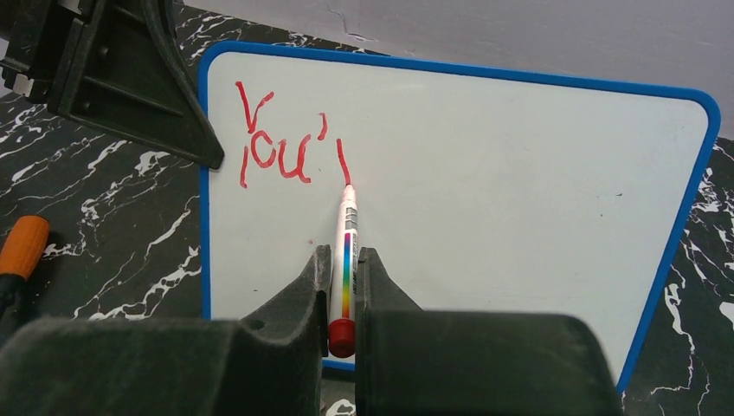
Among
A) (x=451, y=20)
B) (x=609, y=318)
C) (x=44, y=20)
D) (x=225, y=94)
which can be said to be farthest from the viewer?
(x=451, y=20)

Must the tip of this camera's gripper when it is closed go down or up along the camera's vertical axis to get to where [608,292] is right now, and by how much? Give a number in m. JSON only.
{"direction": "down", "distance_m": 0.035}

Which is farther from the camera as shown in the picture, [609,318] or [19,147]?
[19,147]

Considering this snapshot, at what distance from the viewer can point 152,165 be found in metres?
0.419

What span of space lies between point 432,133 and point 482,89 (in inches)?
1.45

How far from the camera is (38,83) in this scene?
6.86 inches

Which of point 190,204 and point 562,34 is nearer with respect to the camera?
point 190,204

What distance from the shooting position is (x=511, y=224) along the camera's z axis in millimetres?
238

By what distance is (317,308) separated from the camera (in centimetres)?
8.5

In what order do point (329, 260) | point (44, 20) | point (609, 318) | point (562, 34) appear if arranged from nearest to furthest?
1. point (329, 260)
2. point (44, 20)
3. point (609, 318)
4. point (562, 34)

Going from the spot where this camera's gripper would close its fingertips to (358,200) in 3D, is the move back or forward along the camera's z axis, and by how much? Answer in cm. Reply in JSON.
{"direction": "forward", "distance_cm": 8.9}

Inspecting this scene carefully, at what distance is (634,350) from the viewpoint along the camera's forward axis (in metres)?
0.246

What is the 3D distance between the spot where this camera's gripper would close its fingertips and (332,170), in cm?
9.4

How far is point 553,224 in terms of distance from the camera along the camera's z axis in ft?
0.774

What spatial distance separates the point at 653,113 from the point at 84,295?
0.437 m

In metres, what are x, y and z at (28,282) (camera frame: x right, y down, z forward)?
(-0.296, 0.061, 0.324)

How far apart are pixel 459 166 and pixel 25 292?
1.218ft

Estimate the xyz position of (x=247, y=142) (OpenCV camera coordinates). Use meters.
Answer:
(-0.073, -0.042, 0.228)

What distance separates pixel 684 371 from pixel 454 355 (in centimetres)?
38.1

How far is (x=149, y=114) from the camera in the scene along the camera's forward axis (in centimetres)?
21.0

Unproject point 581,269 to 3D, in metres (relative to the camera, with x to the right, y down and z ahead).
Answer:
(0.139, 0.037, 0.242)

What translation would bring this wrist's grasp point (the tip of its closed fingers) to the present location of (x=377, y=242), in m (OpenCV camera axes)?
(0.015, 0.002, 0.096)

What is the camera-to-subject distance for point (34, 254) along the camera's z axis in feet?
1.061

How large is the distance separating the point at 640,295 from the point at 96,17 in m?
0.344

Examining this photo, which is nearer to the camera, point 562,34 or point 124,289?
point 124,289

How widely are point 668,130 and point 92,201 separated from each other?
487 millimetres

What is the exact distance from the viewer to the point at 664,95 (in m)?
0.204
